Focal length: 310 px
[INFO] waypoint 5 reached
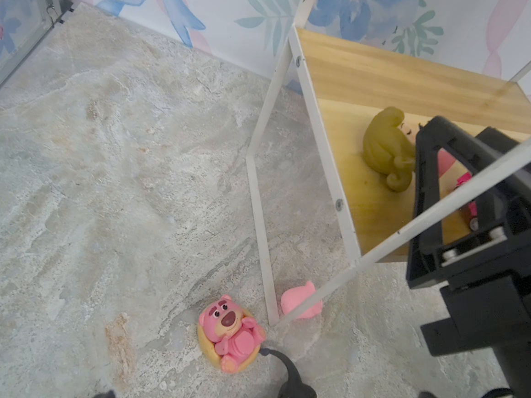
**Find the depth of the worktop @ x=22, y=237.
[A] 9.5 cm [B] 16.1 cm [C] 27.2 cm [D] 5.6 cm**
[C] 27.2 cm

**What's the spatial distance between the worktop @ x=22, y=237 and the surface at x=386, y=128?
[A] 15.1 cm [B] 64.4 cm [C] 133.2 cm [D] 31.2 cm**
[D] 31.2 cm

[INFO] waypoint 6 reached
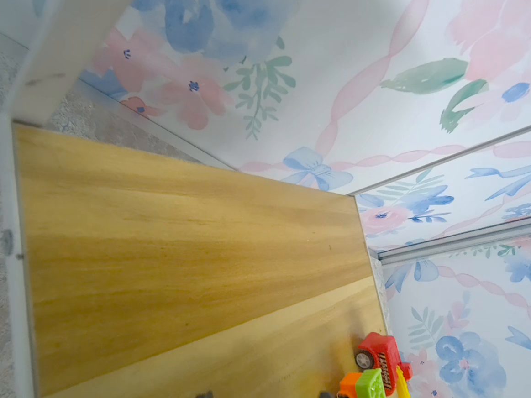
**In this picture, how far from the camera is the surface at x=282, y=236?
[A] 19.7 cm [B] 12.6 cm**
[A] 19.7 cm

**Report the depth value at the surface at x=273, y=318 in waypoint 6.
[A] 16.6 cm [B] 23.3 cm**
[A] 16.6 cm

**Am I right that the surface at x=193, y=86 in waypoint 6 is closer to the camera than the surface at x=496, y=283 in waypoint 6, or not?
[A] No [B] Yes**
[B] Yes

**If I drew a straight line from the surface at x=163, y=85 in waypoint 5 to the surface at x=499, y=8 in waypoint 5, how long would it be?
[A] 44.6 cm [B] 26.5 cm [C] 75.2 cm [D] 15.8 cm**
[A] 44.6 cm

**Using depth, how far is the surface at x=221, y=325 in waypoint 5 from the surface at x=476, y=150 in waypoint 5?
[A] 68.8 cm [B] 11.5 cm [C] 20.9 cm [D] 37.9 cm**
[C] 20.9 cm

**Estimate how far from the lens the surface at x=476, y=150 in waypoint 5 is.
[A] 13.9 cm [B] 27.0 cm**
[A] 13.9 cm

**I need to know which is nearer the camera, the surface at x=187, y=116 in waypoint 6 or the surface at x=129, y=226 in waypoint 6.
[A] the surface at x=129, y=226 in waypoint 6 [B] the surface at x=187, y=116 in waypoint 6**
[A] the surface at x=129, y=226 in waypoint 6

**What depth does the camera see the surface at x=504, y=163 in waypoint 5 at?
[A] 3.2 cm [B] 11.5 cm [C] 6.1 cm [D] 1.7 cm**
[B] 11.5 cm

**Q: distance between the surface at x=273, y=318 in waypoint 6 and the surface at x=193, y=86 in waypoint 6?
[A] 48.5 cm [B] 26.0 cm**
[B] 26.0 cm

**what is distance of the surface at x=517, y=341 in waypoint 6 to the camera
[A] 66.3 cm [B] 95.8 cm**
[A] 66.3 cm

